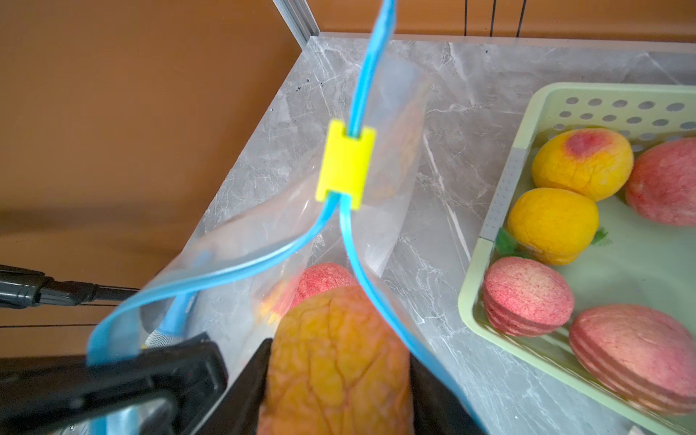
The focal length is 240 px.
Input: Which side of the peach is the far-edge basket @ (489, 233) on in the image, left or right?
[a] left
[b] right
Output: [b] right
Input: Which vertical direction in the image is the peach from the far-edge basket @ (489, 233)? Choose up or down.
[a] up
[b] down
Output: [b] down
